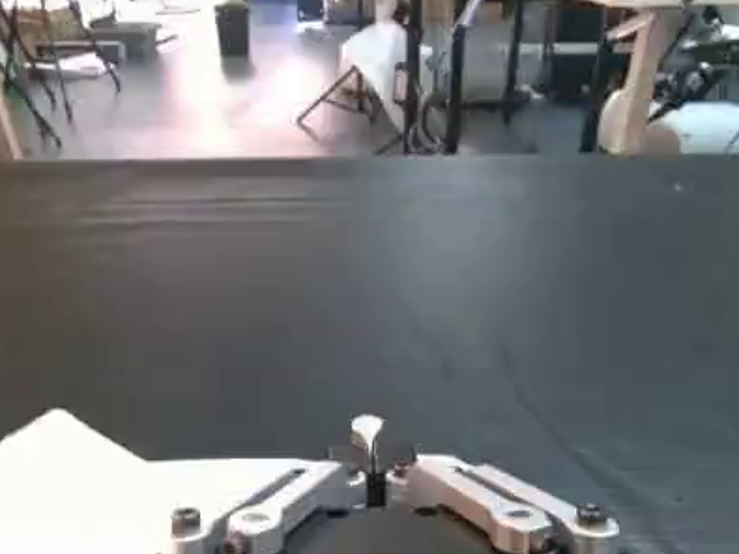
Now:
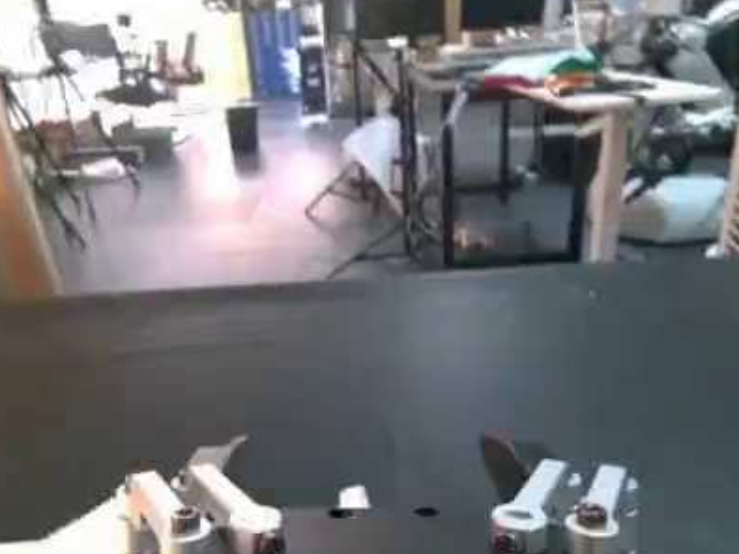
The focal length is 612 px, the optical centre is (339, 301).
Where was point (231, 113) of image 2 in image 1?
[220, 11]
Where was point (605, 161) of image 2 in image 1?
[634, 72]
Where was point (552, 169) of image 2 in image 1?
[561, 91]
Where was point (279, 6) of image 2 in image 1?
out of view
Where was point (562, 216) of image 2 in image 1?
[568, 139]
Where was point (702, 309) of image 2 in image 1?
out of view
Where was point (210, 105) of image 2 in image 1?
[198, 5]
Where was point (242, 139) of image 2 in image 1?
[232, 41]
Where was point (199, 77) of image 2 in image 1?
out of view
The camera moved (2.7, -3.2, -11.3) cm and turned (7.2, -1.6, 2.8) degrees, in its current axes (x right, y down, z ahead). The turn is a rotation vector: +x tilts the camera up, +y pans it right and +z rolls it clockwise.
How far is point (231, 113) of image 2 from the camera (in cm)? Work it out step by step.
Same point in image 1: (220, 11)
Lens distortion: small
With the camera's turn undone = (220, 11) rotated by (-7.2, 1.6, -2.8) degrees = (232, 107)
Shift in y = 107 - 113 = -6 px, too small to triangulate
Estimated depth: about 518.1 cm
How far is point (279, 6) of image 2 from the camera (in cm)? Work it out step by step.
Same point in image 1: out of view, so can't triangulate
Estimated depth: about 628.7 cm
